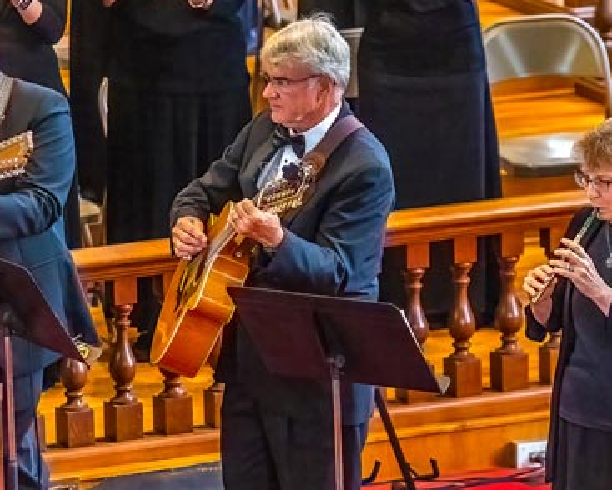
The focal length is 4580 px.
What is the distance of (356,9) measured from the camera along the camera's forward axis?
1612 centimetres

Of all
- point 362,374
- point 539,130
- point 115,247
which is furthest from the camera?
point 539,130

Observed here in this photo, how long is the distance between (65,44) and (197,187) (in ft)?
28.4

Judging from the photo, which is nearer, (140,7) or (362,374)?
(362,374)

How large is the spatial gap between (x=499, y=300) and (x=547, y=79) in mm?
5288

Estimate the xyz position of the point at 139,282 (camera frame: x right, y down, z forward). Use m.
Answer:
(-0.59, 0.13, 16.07)

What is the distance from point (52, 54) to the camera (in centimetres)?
1503

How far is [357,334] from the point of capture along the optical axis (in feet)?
33.1

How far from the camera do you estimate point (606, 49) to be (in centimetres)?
1874

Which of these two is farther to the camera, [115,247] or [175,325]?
[115,247]

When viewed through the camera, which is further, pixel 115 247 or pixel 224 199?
pixel 115 247

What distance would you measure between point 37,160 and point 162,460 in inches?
109

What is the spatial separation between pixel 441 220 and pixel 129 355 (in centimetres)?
113

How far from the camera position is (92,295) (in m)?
17.0

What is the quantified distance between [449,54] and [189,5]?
1131mm

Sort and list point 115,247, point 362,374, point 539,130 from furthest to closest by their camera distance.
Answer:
point 539,130
point 115,247
point 362,374

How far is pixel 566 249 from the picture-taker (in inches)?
403

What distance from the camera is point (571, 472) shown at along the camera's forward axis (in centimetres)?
1051

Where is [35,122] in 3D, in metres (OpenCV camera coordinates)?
(-0.69, -0.31, 11.72)

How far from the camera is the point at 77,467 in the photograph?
14183 mm

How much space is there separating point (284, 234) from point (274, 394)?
77 centimetres

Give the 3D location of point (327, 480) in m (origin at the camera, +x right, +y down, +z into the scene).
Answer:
(0.05, 0.58, 11.30)

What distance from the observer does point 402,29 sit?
15.6 meters
